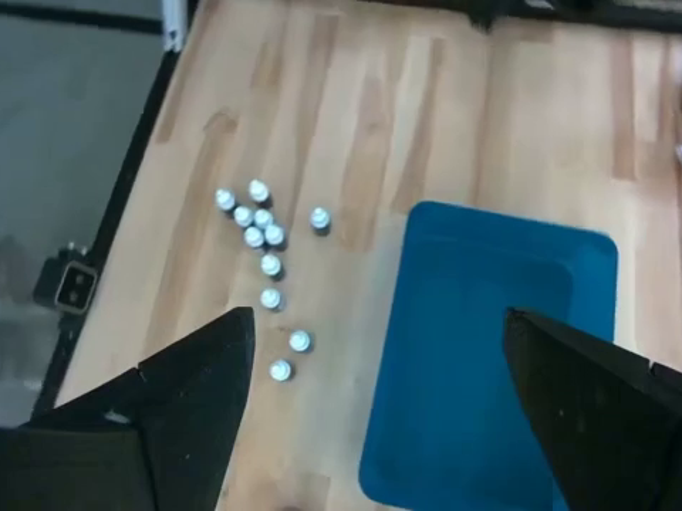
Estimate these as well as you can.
How far off is the small white-capped bottles at 273,236 from whoever took this picture? Reply in plain English. Seen from the camera, the small white-capped bottles at 273,236 lie at a depth of 45.0 cm.
Find the depth of the spot at pixel 419,57. Reply in plain English. Along the camera's viewing axis, the spot at pixel 419,57 is 55.0 cm out.
Could you estimate how far the spot at pixel 64,74 is from the camera? Reply in plain English. The photo places the spot at pixel 64,74 at a depth of 160.0 cm.
